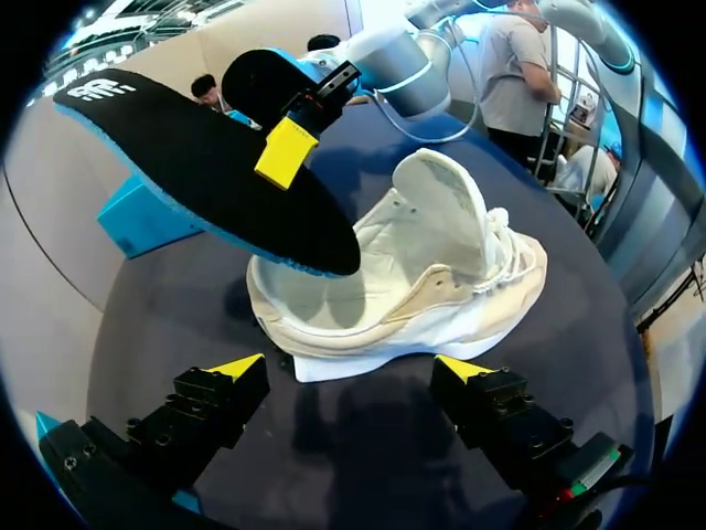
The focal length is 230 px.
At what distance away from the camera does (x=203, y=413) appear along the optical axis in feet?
0.164

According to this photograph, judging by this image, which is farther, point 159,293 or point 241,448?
point 159,293

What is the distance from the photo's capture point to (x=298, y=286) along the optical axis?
16.9 cm

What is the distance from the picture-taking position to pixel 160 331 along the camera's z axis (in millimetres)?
241

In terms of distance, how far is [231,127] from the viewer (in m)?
0.097

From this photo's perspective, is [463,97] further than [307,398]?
Yes

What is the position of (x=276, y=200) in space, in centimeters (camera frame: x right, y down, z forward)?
(-3.5, -3.3, 10.4)

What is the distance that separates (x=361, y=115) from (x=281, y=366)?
775 millimetres

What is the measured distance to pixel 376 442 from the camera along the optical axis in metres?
0.157

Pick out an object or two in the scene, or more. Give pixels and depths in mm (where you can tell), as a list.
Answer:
- shoe (441,287): 124 mm
- insole (199,166): 73 mm
- tongue (441,210)

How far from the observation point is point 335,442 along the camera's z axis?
0.160 m

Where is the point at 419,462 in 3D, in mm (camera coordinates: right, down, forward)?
(58, 160, 140)

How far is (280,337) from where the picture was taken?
0.482 feet

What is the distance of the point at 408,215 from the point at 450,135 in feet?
1.702

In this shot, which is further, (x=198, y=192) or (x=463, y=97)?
(x=463, y=97)

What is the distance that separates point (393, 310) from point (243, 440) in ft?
0.624

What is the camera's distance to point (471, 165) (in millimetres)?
401

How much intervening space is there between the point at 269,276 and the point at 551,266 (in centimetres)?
34.2
